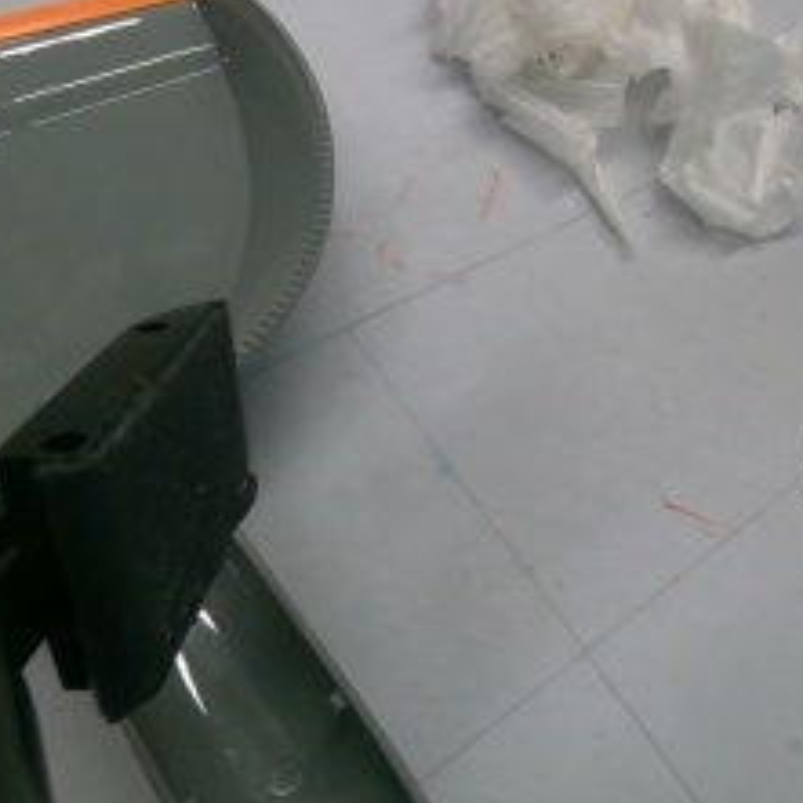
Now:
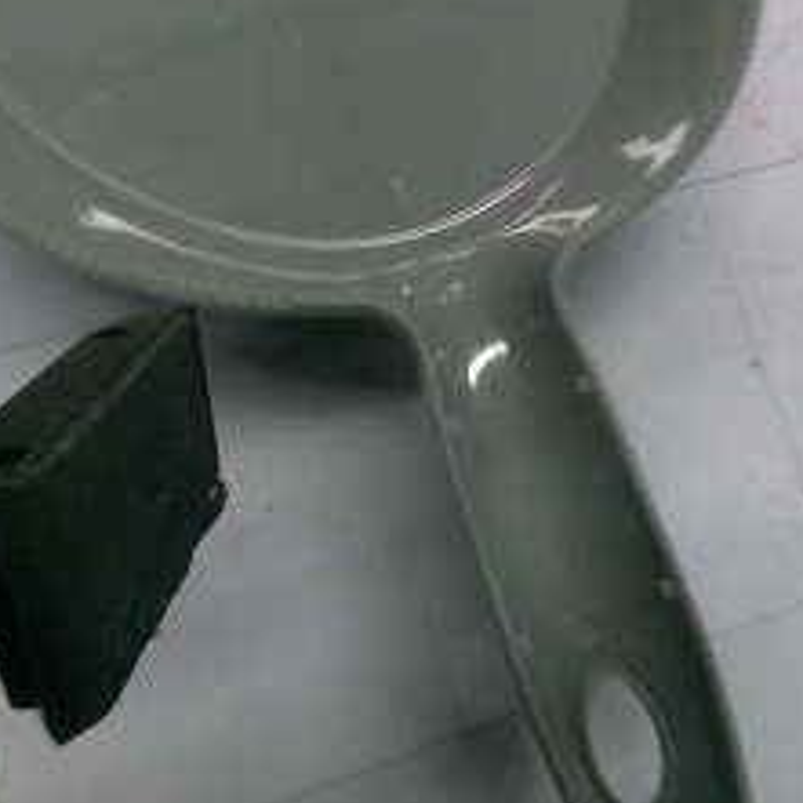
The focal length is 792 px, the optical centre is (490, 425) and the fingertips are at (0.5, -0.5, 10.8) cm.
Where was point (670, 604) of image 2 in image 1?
[350, 718]
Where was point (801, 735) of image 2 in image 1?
out of view
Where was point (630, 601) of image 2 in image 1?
[324, 730]
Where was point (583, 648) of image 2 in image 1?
[283, 794]
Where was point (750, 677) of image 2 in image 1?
[517, 773]
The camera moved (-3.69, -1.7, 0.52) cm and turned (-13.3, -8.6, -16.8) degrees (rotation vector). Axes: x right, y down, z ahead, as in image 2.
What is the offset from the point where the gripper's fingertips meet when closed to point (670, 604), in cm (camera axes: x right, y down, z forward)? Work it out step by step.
Match in image 1: (350, 718)
Lens distortion: small
With the camera's turn undone = (350, 718) rotated by (13.3, 8.6, 16.8) degrees = (426, 489)
Shift in x = 426 - 670 = -244 px
Pixels from centre = 426 - 490 = -64 px
Depth = (focal length × move right - pixels from centre × move ahead) / shift = (792 × (-3.69) - (-64) × 0.52) / (-244) = (-2922.48 - (-33.28)) / (-244) = -2889.2 / (-244) = 11.8 cm
Right of the camera = (x - centre x) × depth / focal length = (670 - 490) × 11.8 / 792 = 2.7 cm
Down from the camera = (y - centre y) × depth / focal length = (604 - 425) × 11.8 / 792 = 2.7 cm
Offset = (right, down, depth) - fingertips = (2.7, 2.7, 11.8) - (0.5, -0.5, 10.8) = (2.2, 3.2, 1.0) cm
Would closing now pinch that exact spot? no
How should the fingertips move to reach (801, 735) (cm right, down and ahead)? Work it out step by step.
Match in image 1: out of view, so can't triangulate
Estimated depth ≈ 15.3 cm
Right of the camera = (x - centre x) × depth / focal length = (801 - 490) × 15.3 / 792 = 6.0 cm
Down from the camera = (y - centre y) × depth / focal length = (735 - 425) × 15.3 / 792 = 6.0 cm
Offset = (right, down, depth) - fingertips = (6.0, 6.0, 15.3) - (0.5, -0.5, 10.8) = (5.5, 6.5, 4.5) cm
Would closing now pinch that exact spot? no
